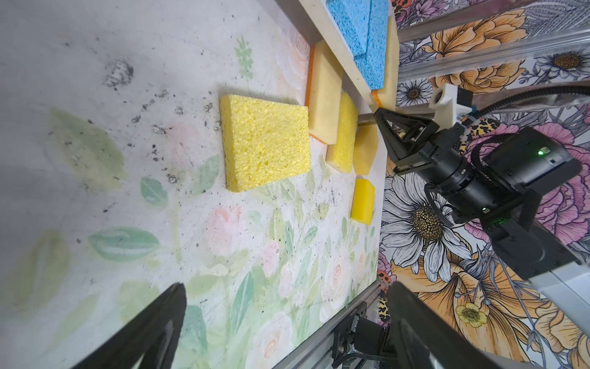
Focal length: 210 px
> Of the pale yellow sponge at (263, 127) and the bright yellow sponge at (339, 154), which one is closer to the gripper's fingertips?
the pale yellow sponge
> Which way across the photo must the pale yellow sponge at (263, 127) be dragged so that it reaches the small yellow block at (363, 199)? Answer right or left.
right
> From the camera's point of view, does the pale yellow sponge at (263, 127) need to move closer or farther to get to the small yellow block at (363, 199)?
farther
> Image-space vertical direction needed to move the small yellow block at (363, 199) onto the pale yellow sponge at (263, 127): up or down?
up
